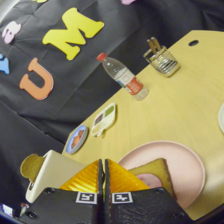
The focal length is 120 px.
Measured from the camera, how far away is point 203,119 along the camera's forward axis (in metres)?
0.192

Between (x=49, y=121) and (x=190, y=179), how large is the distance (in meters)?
1.009

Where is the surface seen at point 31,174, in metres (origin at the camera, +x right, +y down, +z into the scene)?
(-0.201, 0.185, 0.212)

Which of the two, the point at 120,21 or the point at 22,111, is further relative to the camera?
the point at 22,111

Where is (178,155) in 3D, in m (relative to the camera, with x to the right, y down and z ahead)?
(0.120, 0.091, 0.180)

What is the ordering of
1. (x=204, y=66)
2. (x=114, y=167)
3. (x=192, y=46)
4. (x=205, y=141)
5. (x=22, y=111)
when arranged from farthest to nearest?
(x=22, y=111) → (x=192, y=46) → (x=204, y=66) → (x=205, y=141) → (x=114, y=167)

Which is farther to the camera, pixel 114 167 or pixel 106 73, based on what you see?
pixel 106 73

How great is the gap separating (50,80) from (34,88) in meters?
0.178

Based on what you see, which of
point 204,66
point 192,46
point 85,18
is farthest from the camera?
point 85,18

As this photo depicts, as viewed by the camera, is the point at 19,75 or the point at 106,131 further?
the point at 19,75

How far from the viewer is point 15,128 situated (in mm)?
747

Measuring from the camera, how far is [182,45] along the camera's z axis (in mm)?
455

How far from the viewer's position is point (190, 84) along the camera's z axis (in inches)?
11.14

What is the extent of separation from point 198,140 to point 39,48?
99.1cm

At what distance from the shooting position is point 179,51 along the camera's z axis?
44.1 cm

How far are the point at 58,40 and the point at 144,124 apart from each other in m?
0.775

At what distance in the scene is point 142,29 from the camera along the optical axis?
0.547 m

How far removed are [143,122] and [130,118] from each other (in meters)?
0.084

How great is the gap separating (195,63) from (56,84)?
0.830 meters

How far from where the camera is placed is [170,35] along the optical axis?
55.0cm

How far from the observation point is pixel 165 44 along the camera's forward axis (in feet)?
1.955

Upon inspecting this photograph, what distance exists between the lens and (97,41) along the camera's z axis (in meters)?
0.615

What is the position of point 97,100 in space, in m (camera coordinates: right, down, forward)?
(-0.104, -0.093, 0.836)
